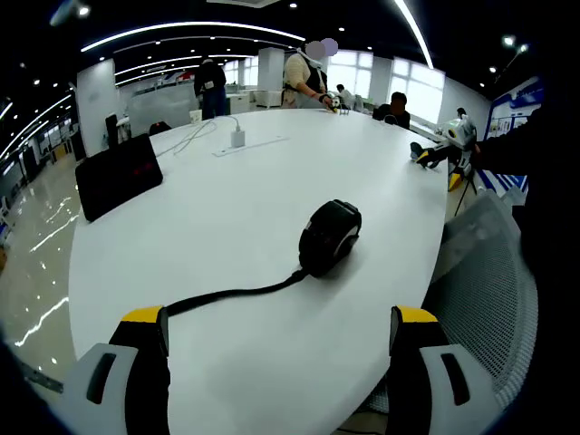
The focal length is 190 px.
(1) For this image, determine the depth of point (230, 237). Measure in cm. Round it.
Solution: The estimated depth of point (230, 237) from the camera is 28 centimetres.
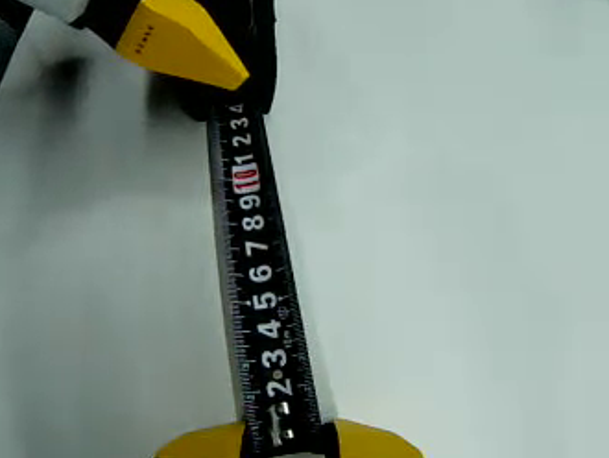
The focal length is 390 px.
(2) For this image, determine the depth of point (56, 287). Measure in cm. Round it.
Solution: The estimated depth of point (56, 287) from the camera is 14 centimetres.
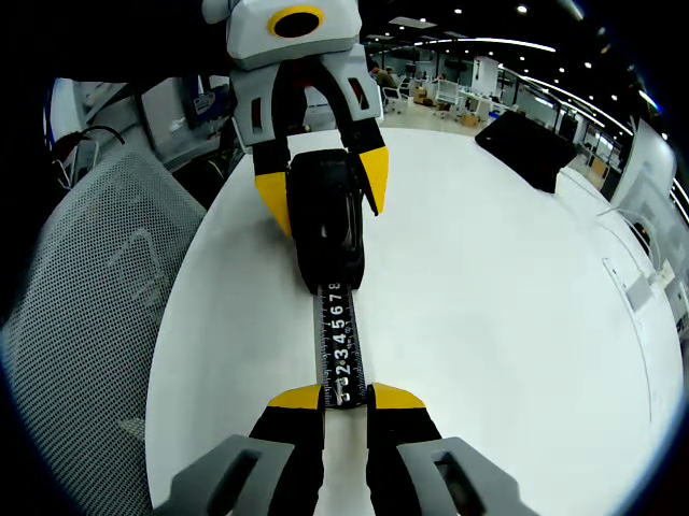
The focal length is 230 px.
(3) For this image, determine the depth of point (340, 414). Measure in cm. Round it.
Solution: The estimated depth of point (340, 414) from the camera is 11 centimetres.
